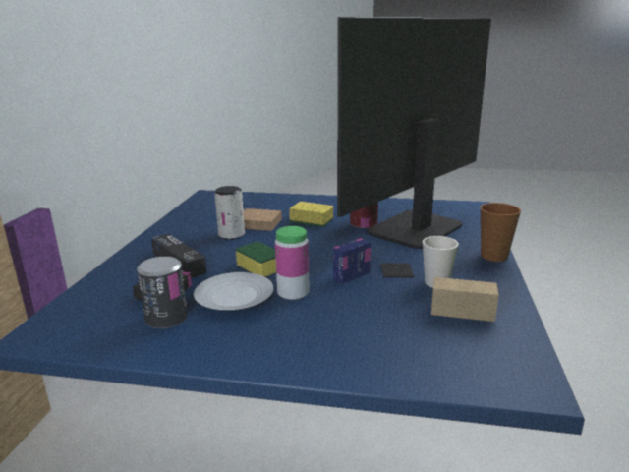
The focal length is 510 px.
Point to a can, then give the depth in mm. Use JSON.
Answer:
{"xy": [162, 292], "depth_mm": 866}

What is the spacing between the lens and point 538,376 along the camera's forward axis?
0.762 meters

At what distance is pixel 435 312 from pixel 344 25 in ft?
1.792

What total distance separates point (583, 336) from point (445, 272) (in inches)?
69.26

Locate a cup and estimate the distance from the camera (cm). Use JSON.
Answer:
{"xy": [497, 230], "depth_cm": 109.9}

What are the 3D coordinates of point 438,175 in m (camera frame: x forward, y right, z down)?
(1.336, 0.325, -0.158)

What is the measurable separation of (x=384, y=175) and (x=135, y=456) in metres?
1.331

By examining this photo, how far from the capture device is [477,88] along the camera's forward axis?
1.376 m

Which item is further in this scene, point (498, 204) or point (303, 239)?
point (498, 204)

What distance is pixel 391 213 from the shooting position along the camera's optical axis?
56.42 inches

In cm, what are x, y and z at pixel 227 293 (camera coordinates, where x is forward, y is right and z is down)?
(100.5, -17.1, 11.3)

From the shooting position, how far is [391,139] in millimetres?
1132

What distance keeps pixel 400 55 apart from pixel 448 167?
39.0 centimetres

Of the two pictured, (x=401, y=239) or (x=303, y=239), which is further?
(x=401, y=239)

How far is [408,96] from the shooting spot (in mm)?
1140

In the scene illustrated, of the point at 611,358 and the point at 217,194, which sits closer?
the point at 217,194

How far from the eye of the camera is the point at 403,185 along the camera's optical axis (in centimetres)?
121.7

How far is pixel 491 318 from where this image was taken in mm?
901

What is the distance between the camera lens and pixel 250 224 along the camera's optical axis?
4.372 feet

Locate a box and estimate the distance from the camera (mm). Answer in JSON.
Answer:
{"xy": [261, 219], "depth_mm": 1329}
